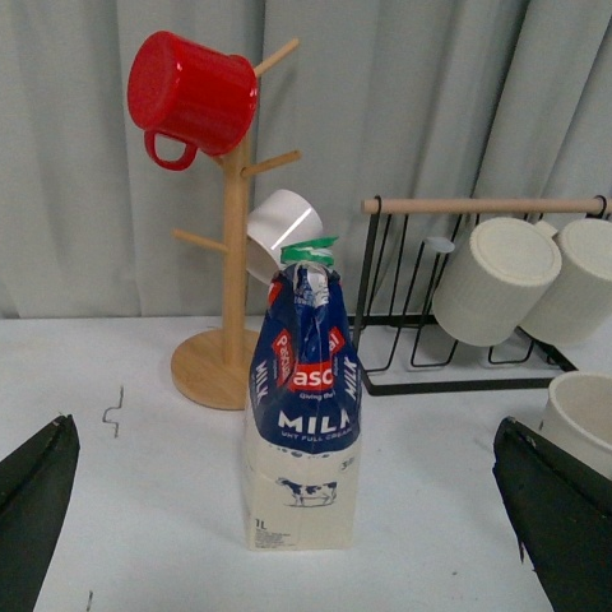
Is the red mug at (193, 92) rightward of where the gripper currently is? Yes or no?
no
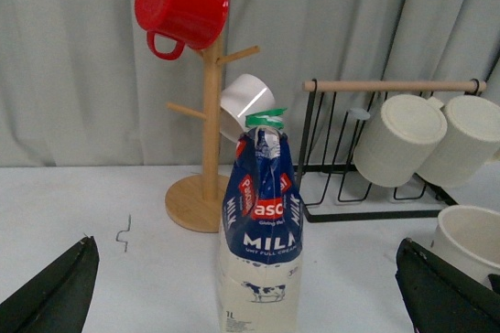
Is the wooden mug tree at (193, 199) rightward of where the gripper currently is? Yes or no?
no
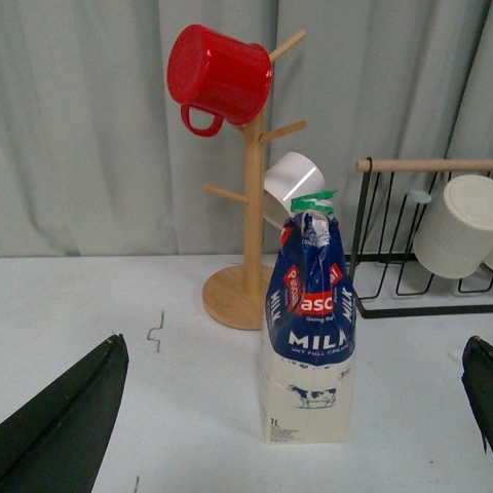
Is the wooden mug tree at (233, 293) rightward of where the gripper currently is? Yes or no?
no
